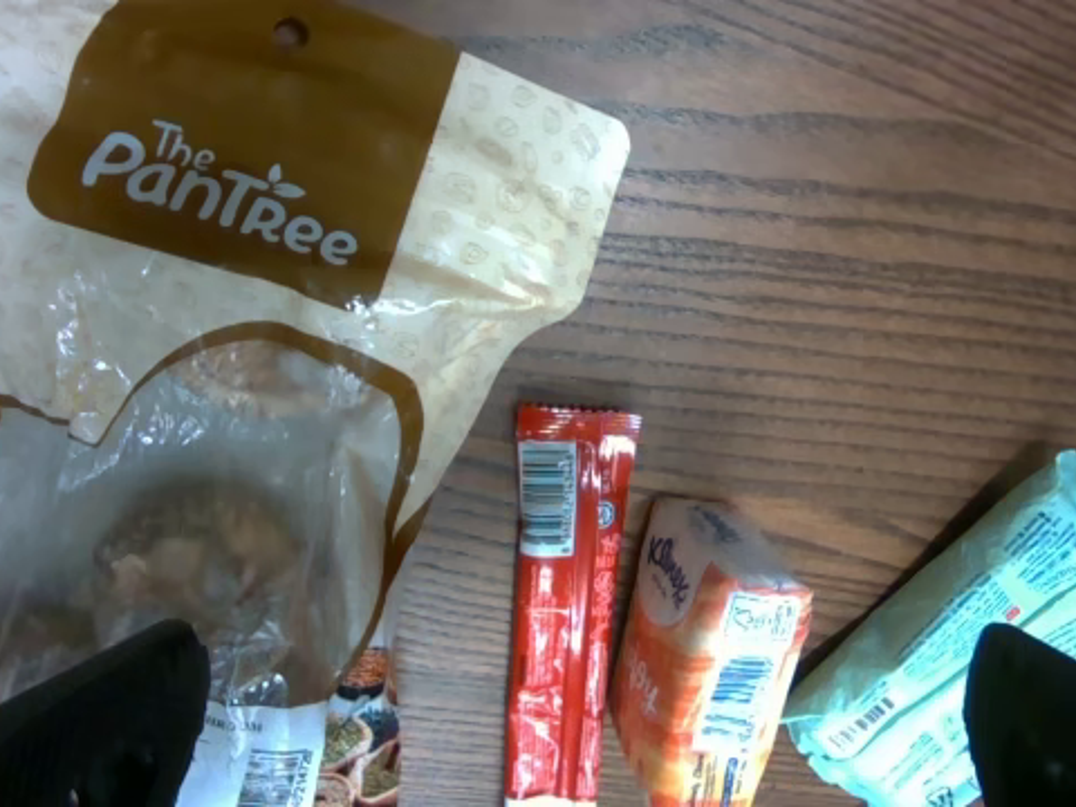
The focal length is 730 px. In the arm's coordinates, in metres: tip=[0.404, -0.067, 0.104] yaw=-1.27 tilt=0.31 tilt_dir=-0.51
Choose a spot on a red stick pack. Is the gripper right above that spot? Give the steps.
Red stick pack: pixel (572, 440)
Going straight down, the gripper lands at: (482, 433)
Offset right in the image ≈ 0.023 m
Offset up in the image ≈ -0.001 m
Image right, in the arm's axes = (cos(yaw), sin(yaw)) = (cos(-1.27), sin(-1.27)) = (0.296, -0.955)
Image up, in the arm's axes = (-sin(yaw), cos(yaw)) = (0.955, 0.296)
Move = offset right × image right + offset up × image up = 0.023 × (0.296, -0.955) + (-0.001) × (0.955, 0.296) = (0.006, -0.022) m
Target = tip + move = (0.404, -0.067) + (0.006, -0.022) = (0.410, -0.089) m
Length of the move = √(0.006² + (-0.022)²) = 0.023 m
Lined up (within 0.02 m)? 0.023 ≥ 0.02, so no
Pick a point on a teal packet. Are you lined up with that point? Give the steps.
Teal packet: pixel (1041, 572)
Going straight down, the gripper lands at: (482, 433)
Offset right in the image ≈ 0.169 m
Offset up in the image ≈ -0.047 m
Image right, in the arm's axes = (cos(yaw), sin(yaw)) = (cos(-1.27), sin(-1.27)) = (0.296, -0.955)
Image up, in the arm's axes = (-sin(yaw), cos(yaw)) = (0.955, 0.296)
Move = offset right × image right + offset up × image up = 0.169 × (0.296, -0.955) + (-0.047) × (0.955, 0.296) = (0.005, -0.175) m
Target = tip + move = (0.404, -0.067) + (0.005, -0.175) = (0.409, -0.242) m
Length of the move = √(0.005² + (-0.175)²) = 0.175 m
Lined up (within 0.02 m)? 0.175 ≥ 0.02, so no
